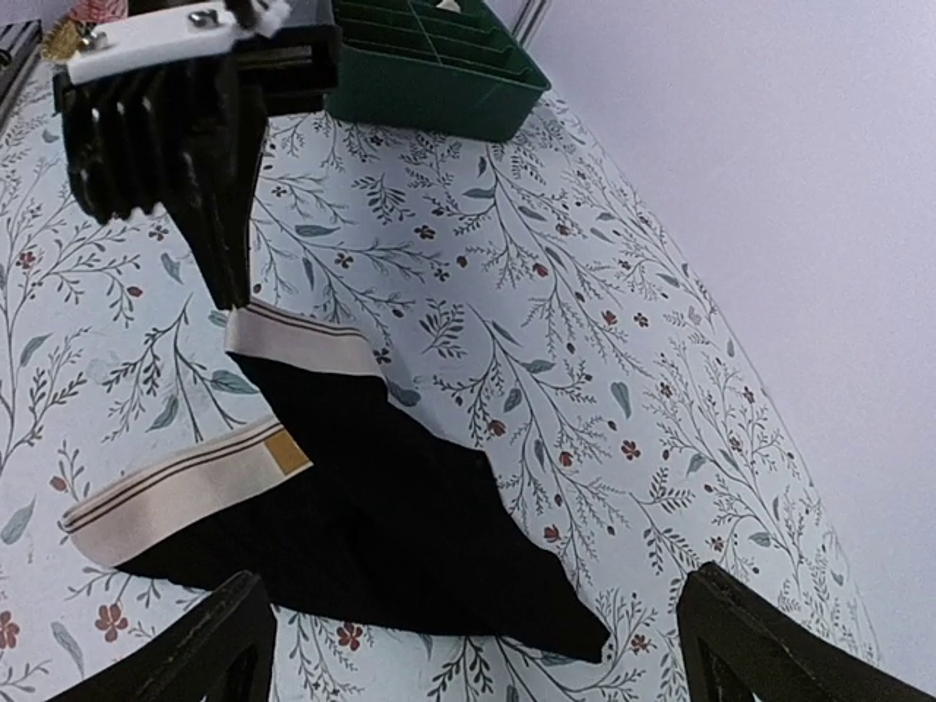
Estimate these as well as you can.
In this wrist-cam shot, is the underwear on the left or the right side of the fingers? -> Left for the underwear.
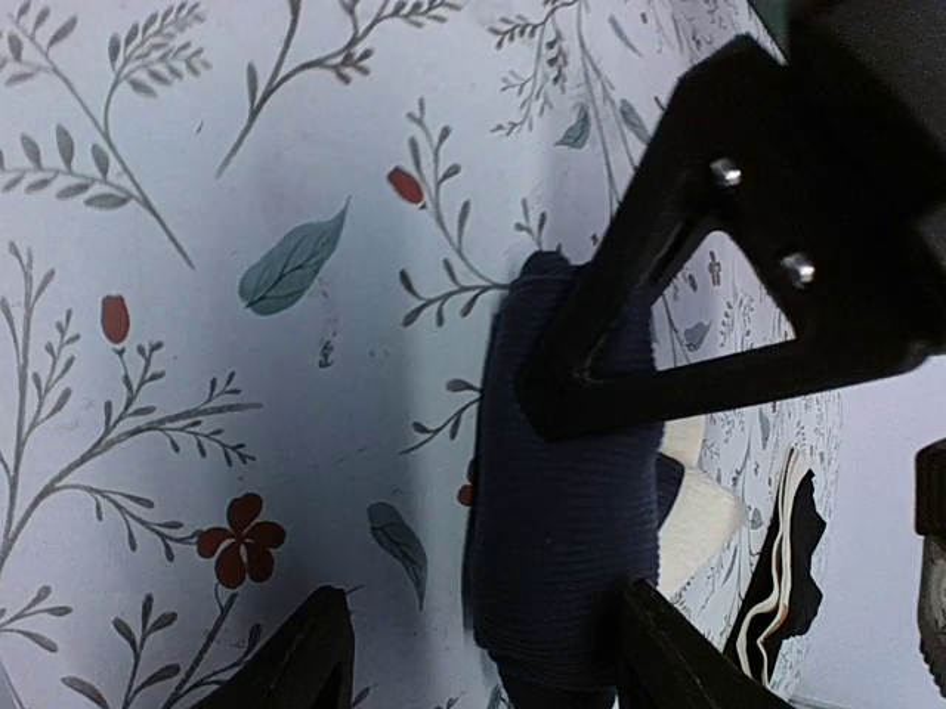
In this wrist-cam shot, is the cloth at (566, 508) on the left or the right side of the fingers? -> Right for the cloth at (566, 508).
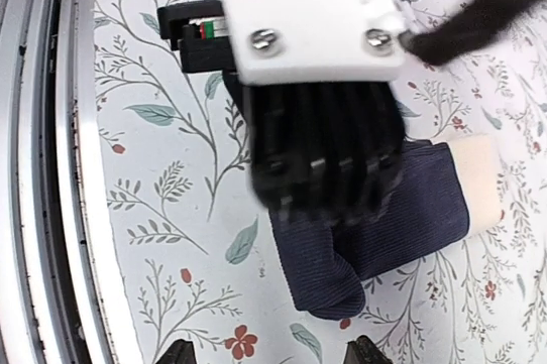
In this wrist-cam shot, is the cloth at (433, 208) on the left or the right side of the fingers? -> Right for the cloth at (433, 208).
